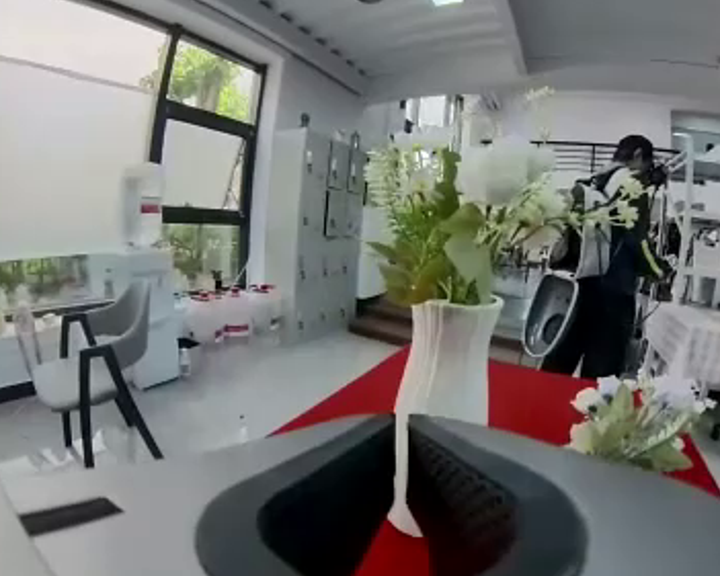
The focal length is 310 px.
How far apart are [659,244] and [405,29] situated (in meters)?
3.005

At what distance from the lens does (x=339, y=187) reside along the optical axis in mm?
2900

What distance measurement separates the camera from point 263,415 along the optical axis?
179.3cm

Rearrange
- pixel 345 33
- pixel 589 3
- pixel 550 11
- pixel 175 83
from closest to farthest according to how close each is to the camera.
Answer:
1. pixel 589 3
2. pixel 550 11
3. pixel 175 83
4. pixel 345 33

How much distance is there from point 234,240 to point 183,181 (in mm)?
767

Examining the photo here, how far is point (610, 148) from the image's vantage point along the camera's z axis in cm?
574.5

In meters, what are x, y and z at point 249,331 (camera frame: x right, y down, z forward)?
(-0.929, 0.363, 2.576)

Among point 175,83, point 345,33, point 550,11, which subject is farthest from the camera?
point 345,33

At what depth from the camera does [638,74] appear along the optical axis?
172.6cm

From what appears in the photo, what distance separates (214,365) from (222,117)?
2.143 metres

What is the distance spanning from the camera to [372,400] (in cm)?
52.1

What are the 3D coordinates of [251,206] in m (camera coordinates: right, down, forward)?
(-1.075, -0.787, 2.946)

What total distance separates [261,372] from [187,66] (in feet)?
8.441

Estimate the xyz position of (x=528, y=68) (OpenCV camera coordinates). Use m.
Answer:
(1.545, -2.092, 2.259)

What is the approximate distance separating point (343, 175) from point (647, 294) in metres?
3.089

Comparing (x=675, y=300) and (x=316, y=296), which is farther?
(x=316, y=296)

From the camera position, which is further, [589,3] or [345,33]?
[345,33]

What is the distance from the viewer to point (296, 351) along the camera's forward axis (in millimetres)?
2678

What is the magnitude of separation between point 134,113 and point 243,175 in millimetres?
1127

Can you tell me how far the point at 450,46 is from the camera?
2.411 m

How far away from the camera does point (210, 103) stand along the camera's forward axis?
242.8 centimetres

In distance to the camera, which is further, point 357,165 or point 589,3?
point 357,165

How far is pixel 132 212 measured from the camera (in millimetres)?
1626
